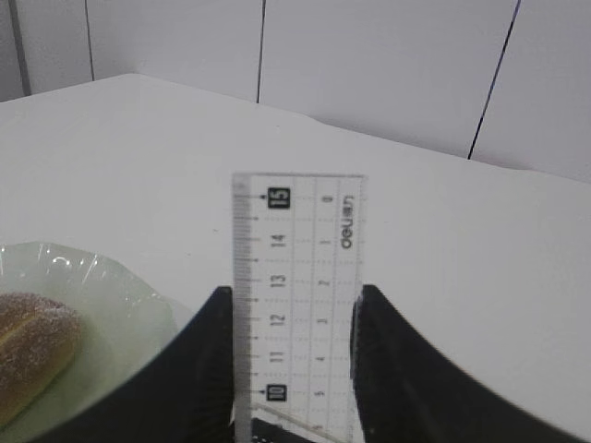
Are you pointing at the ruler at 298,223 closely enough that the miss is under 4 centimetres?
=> yes
